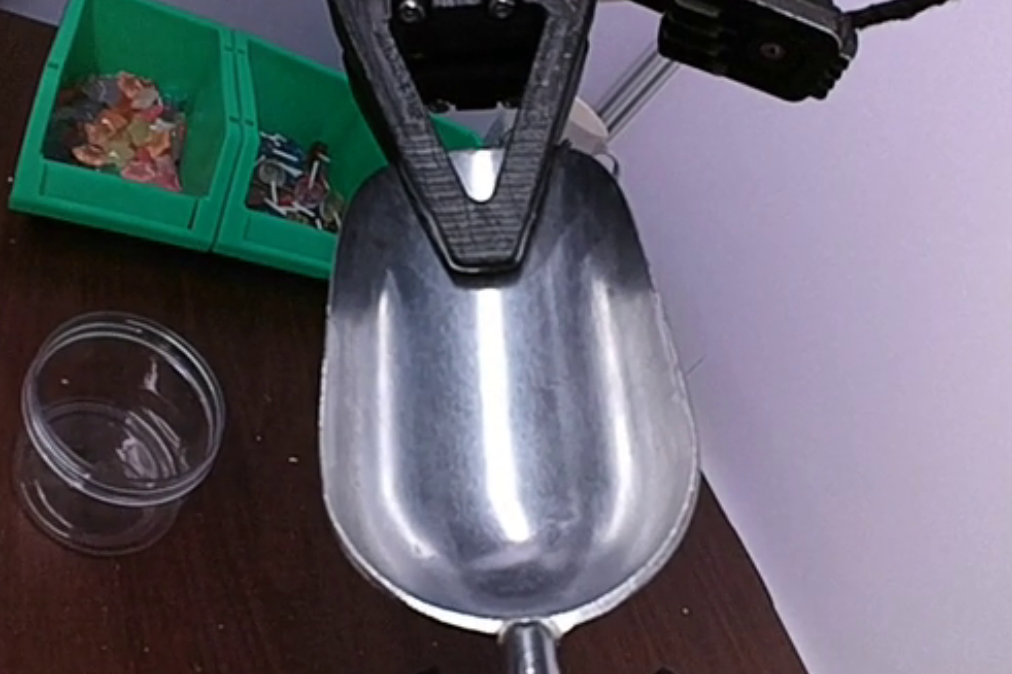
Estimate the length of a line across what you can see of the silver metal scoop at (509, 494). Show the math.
Real size: about 6.5 cm
Edge pixels: (330, 512), (697, 477)
Size in the image = sqrt((697 - 330)^2 + (512 - 477)^2) = 369 px
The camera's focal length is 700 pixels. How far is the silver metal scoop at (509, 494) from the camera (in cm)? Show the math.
Depth = focal length * real size / size in the image = 700 * 6.5 / 369 = 12.3 cm
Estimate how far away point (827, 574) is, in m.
0.561
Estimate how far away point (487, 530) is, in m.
0.124
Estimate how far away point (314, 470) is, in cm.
35.2
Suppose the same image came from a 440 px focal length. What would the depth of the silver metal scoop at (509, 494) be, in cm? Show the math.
Depth = focal length * real size / size in the image = 440 * 6.5 / 369 = 7.8 cm
